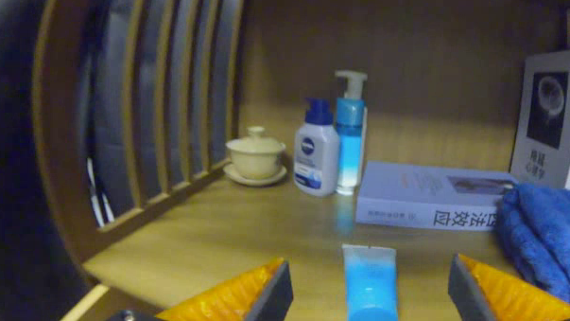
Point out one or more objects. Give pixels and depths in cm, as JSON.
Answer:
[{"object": "blue tube", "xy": [370, 291], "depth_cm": 17.1}, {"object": "white bottle", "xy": [316, 149], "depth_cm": 39.3}, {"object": "wooden countertop", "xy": [216, 240], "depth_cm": 29.5}, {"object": "saucer", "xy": [256, 179], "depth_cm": 43.9}, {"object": "pump bottle", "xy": [350, 131], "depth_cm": 39.6}, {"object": "book", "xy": [430, 196], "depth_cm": 32.1}]

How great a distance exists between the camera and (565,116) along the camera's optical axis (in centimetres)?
24.3

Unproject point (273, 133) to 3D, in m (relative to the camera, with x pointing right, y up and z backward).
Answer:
(-0.020, 0.051, -0.510)

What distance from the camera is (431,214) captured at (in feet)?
0.984

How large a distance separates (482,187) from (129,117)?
16.53 inches

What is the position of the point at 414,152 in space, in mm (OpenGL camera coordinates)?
(199, 13, -449)

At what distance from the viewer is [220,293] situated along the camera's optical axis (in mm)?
117

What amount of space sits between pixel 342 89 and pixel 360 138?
95 millimetres

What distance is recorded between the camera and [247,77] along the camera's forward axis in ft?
1.631

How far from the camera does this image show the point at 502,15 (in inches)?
13.50

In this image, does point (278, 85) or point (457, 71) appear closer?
point (457, 71)

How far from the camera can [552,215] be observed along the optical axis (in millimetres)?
177

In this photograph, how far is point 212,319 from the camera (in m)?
0.098

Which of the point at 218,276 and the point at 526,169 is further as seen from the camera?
the point at 526,169

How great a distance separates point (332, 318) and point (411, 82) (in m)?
0.385

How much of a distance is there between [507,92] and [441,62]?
0.121m

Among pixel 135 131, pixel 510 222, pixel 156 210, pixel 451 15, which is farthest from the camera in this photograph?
pixel 451 15

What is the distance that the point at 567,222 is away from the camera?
164 mm
